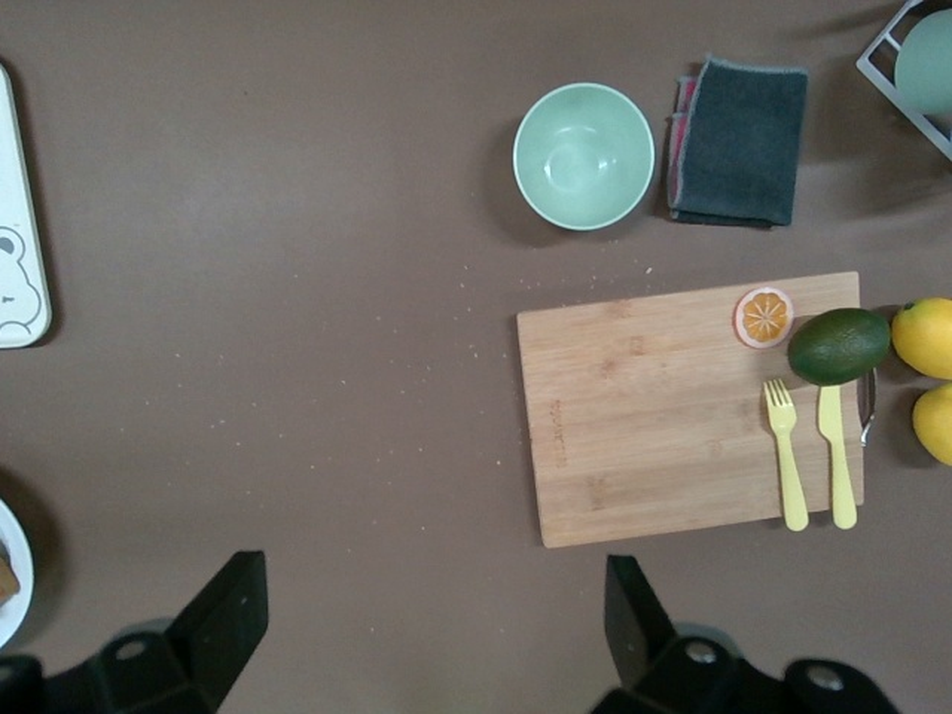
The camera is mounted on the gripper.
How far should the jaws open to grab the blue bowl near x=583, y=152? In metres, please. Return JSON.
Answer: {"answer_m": 0.119}
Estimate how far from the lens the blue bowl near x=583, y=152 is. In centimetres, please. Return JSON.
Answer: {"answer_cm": 52.1}
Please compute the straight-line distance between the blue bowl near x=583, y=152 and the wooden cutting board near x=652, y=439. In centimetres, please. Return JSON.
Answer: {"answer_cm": 28.0}
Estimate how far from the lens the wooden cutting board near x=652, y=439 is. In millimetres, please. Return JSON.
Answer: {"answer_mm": 563}
